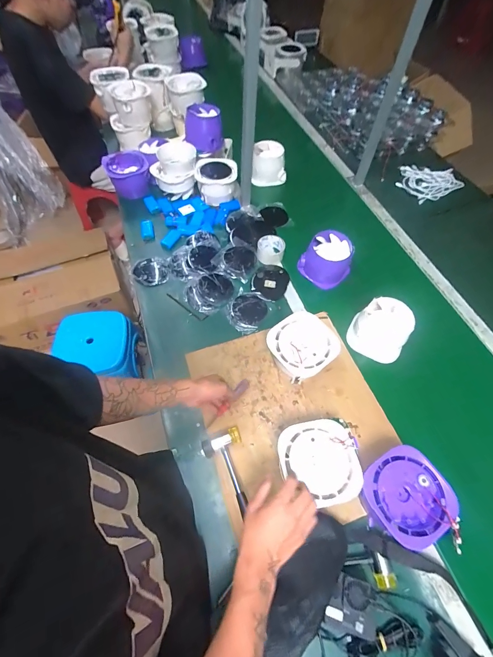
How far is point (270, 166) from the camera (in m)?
1.11
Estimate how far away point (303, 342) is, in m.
0.67
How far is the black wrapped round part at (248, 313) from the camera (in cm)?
83.9
